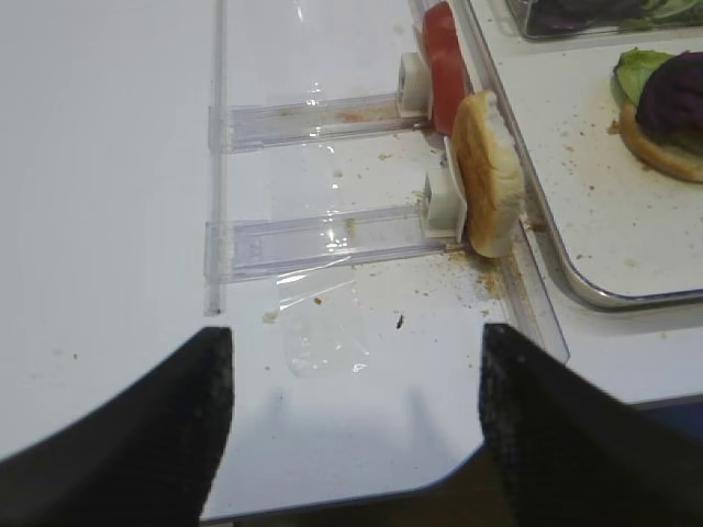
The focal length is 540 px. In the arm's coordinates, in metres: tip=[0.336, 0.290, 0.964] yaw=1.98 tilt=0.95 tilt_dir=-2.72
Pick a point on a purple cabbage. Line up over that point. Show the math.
Purple cabbage: at (670, 109)
Where the gripper would land: (355, 483)
Offset right in the image ≈ 0.187 m
Offset up in the image ≈ 0.195 m
Image right, in the arm's axes = (cos(yaw), sin(yaw)) = (cos(1.98), sin(1.98)) = (-0.398, 0.917)
Image up, in the arm's axes = (-sin(yaw), cos(yaw)) = (-0.917, -0.398)
Move = offset right × image right + offset up × image up = 0.187 × (-0.398, 0.917) + 0.195 × (-0.917, -0.398) = (-0.253, 0.094) m
Goal = tip + move = (0.336, 0.290) + (-0.253, 0.094) = (0.083, 0.384) m
Distance to move = √((-0.253)² + 0.094²) = 0.270 m
Lined up to begin with (within 0.02 m)? 0.270 ≥ 0.02, so no
